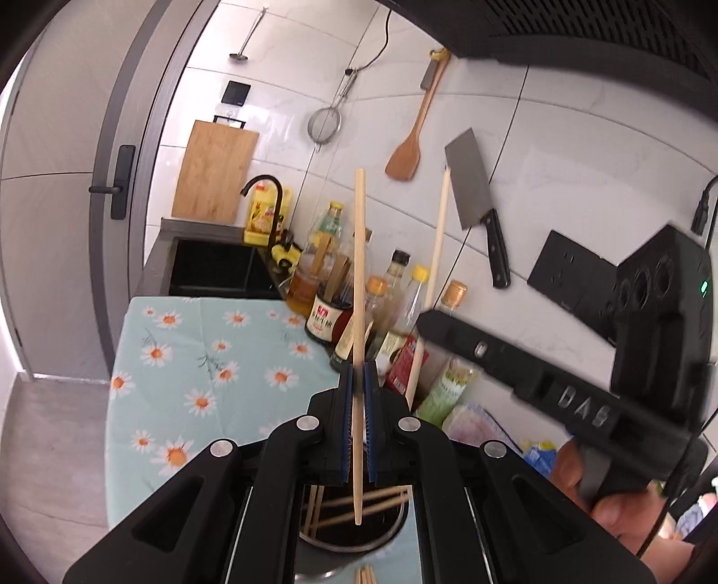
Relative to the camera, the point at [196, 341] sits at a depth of 45.6 centimeters.
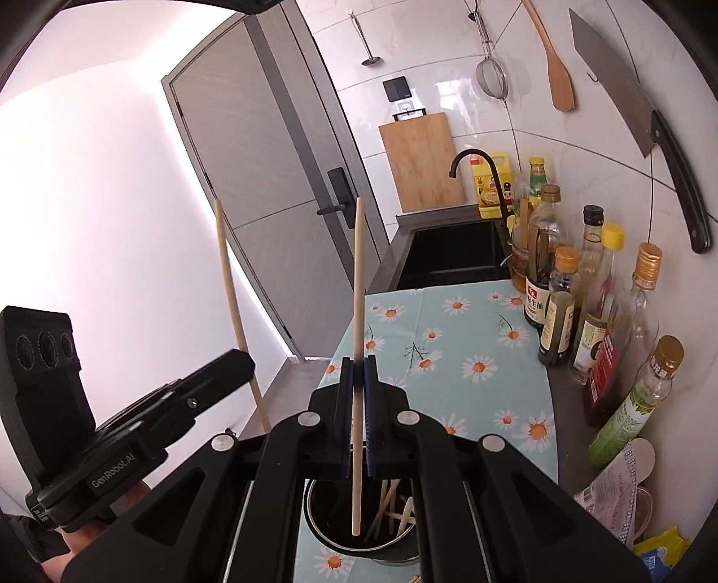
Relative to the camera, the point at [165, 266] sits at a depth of 118.3 centimeters.
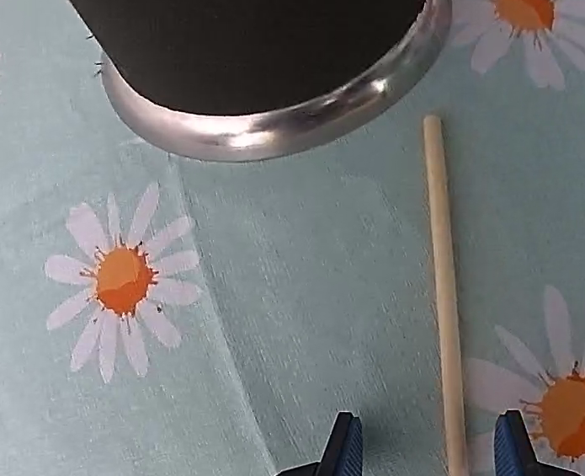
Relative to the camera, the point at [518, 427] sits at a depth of 10.1 centimeters.
